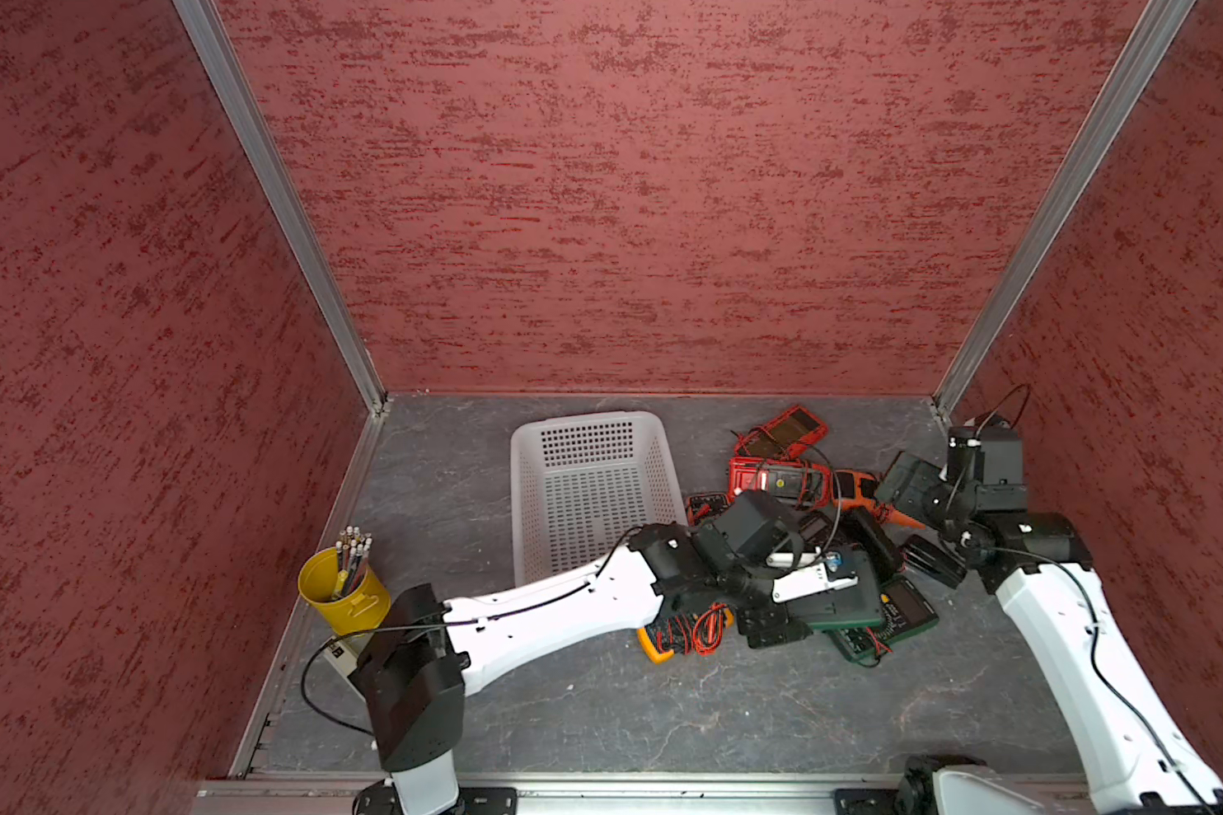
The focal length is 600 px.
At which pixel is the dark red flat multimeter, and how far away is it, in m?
(785, 435), 1.132 m
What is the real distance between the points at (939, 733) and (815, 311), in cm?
71.8
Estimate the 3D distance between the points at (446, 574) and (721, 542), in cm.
57.3
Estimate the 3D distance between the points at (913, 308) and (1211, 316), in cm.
45.0
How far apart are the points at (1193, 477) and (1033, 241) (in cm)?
44.9
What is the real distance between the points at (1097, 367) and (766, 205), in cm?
54.4
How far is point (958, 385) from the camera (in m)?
1.234
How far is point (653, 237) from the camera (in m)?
0.986
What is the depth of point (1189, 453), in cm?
72.8
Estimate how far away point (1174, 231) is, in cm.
74.9
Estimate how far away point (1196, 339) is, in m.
0.720
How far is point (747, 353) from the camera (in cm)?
118.4
